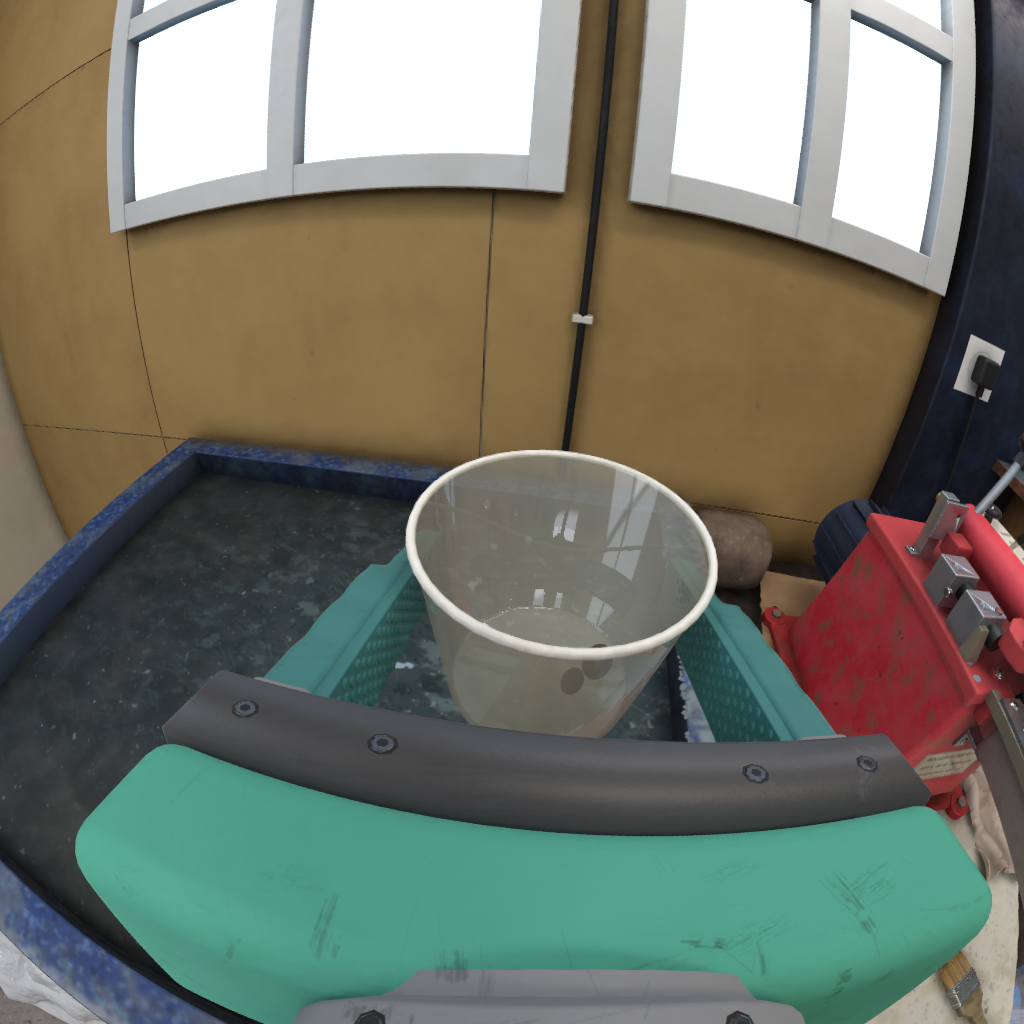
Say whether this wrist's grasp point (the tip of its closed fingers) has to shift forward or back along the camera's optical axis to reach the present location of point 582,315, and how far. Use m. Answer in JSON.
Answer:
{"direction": "forward", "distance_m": 0.329}

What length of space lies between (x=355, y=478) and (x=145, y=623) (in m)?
0.334

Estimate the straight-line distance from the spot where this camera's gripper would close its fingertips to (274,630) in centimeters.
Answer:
36.9

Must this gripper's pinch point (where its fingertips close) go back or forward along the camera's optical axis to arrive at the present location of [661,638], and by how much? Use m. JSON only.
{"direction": "back", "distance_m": 0.081}

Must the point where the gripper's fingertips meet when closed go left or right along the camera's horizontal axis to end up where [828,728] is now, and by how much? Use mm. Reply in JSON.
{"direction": "right", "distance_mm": 55}

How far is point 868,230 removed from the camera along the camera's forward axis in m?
0.410

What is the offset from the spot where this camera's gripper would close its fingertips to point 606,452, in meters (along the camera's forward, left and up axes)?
(0.440, -0.109, 0.105)

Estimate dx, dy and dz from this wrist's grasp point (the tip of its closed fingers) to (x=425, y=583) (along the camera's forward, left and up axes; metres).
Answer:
(-0.069, 0.042, 0.005)

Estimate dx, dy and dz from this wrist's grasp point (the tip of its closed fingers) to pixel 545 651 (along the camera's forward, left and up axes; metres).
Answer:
(-0.086, 0.009, -0.010)

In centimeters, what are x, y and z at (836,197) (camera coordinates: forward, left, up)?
(39.9, -37.3, 36.2)

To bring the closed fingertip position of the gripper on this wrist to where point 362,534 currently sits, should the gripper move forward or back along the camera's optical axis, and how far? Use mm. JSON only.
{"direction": "forward", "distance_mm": 384}

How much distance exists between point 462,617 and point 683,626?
0.199ft

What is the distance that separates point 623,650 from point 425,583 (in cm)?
5.7

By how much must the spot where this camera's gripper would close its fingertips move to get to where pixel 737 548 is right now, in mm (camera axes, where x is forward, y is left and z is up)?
(381, -272, -22)

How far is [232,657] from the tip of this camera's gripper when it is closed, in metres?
0.377

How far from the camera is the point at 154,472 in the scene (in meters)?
0.606

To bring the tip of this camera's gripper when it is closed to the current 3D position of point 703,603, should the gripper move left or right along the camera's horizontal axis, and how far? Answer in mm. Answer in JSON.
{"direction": "right", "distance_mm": 39}

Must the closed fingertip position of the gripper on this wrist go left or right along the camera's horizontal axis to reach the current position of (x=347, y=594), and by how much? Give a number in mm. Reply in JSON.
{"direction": "left", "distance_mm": 65}

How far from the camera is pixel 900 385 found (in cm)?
51.2

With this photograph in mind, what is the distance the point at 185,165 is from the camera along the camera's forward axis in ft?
1.510
